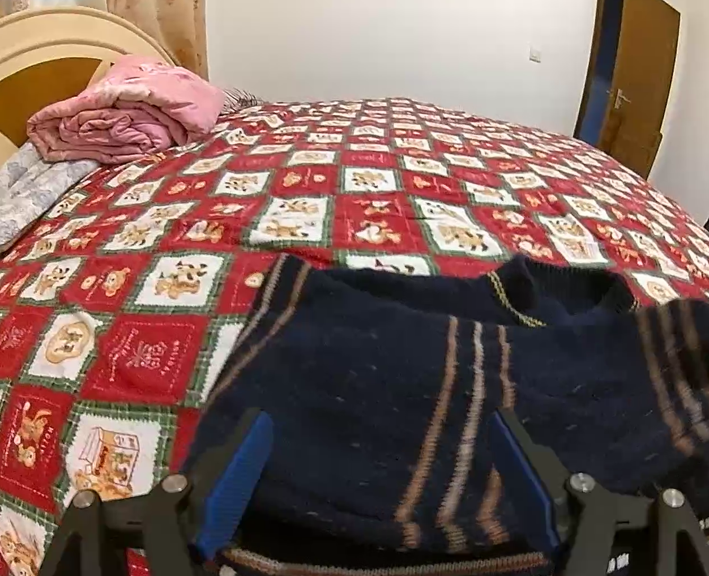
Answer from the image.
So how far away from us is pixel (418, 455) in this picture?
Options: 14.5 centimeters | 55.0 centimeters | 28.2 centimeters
14.5 centimeters
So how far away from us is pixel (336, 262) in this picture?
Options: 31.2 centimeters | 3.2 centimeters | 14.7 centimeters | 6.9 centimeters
31.2 centimeters
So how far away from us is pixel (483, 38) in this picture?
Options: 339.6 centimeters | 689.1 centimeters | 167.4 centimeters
167.4 centimeters
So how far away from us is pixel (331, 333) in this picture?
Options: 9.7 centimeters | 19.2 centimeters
19.2 centimeters
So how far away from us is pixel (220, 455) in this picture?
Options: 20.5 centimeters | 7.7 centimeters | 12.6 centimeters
7.7 centimeters
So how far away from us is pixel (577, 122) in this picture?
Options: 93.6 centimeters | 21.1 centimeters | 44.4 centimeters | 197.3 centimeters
197.3 centimeters
